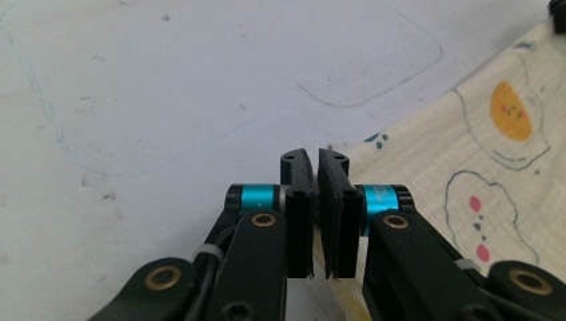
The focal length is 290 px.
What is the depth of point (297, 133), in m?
0.17
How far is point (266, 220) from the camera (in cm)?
7.1
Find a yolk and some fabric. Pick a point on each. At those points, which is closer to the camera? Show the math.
Yolk: at (510, 115), depth ≈ 20.5 cm
Fabric: at (473, 154), depth ≈ 17.9 cm
Comparison: 17.9 < 20.5
Answer: fabric
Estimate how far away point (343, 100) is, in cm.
19.0
